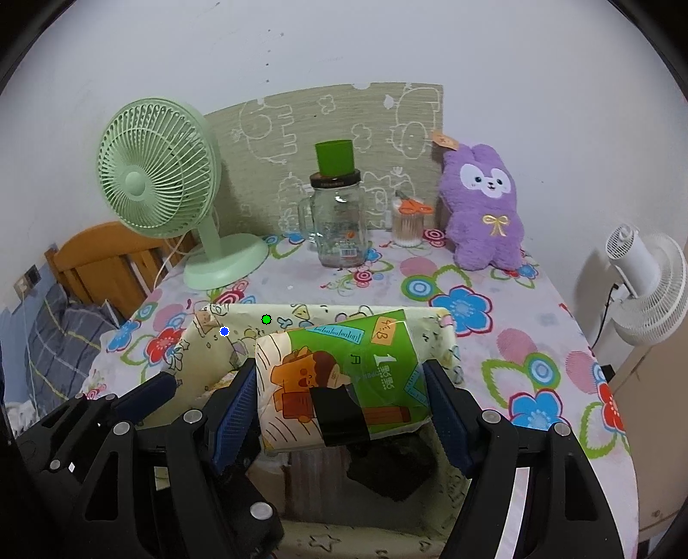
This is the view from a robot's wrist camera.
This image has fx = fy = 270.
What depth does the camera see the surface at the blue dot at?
Approx. 8.3 inches
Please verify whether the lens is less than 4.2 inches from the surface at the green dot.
Nope
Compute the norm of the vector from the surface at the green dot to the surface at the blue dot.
Approx. 1.9 inches
